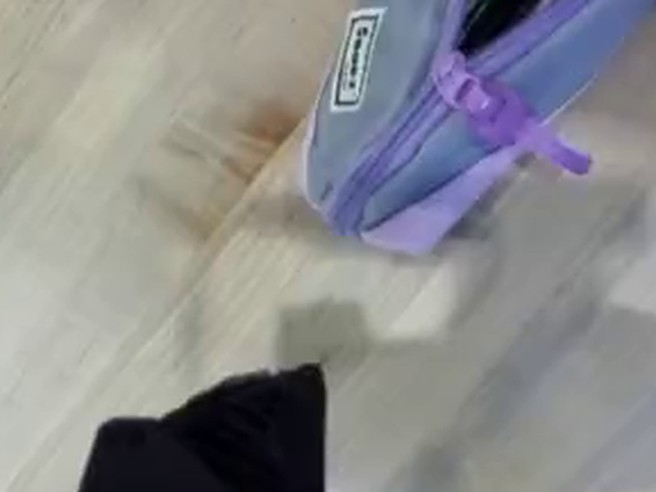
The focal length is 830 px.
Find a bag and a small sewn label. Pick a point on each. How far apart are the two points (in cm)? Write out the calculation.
Bag: at (432, 114), depth: about 28.4 cm
Small sewn label: at (350, 78), depth: about 31.6 cm
Gap in the image plane: about 3.5 cm
Depth gap = 31.6 - 28.4 = 3.2 cm
Total distance = sqrt(gap in the image plane^2 + depth gap^2) = sqrt(3.5^2 + 3.2^2) = 4.7 cm
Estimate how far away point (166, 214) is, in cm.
38.6
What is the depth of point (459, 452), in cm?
38.1
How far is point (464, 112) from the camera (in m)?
0.28
